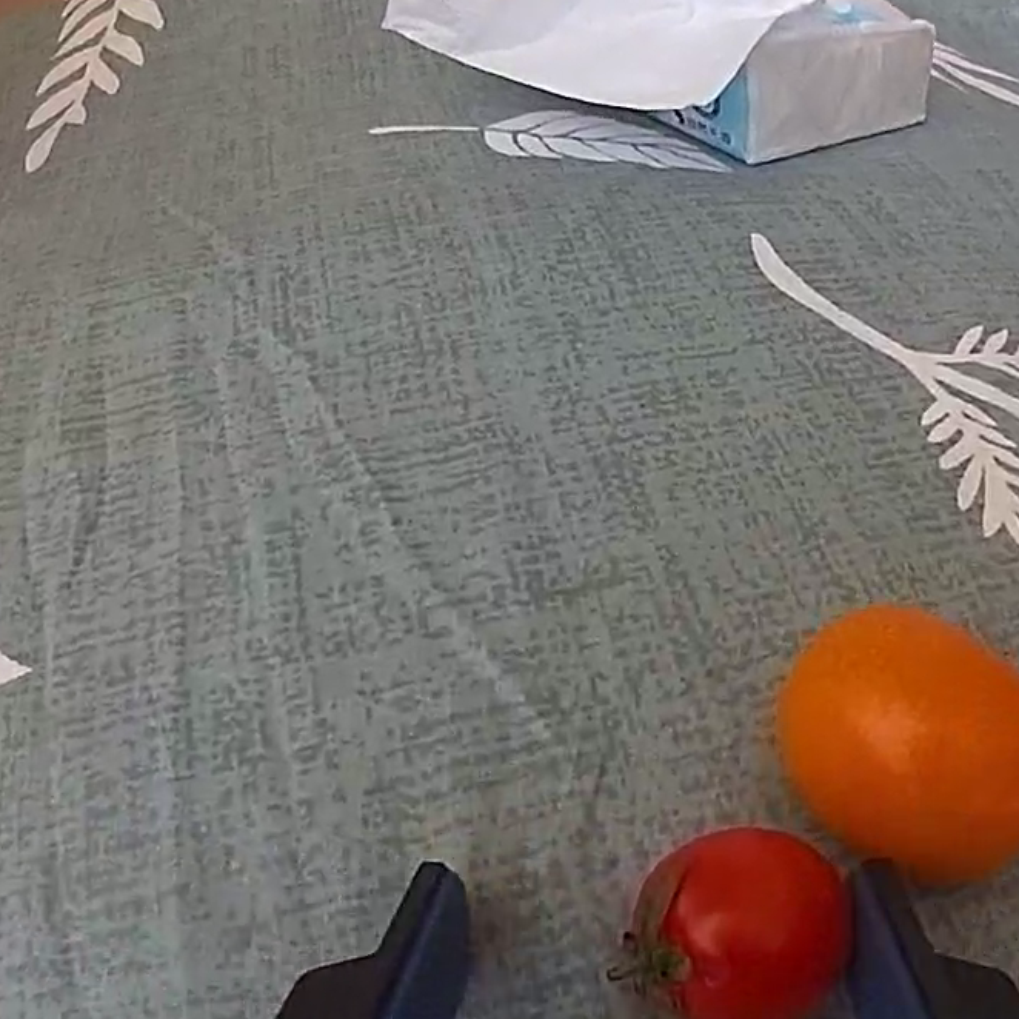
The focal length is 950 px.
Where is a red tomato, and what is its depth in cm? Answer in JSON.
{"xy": [736, 935], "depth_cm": 10.7}
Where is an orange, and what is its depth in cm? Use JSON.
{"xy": [915, 741], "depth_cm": 11.7}
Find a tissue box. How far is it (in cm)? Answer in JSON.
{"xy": [838, 66], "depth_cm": 24.6}
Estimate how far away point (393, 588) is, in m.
0.158
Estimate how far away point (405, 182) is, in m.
0.235
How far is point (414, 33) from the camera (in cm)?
24.3
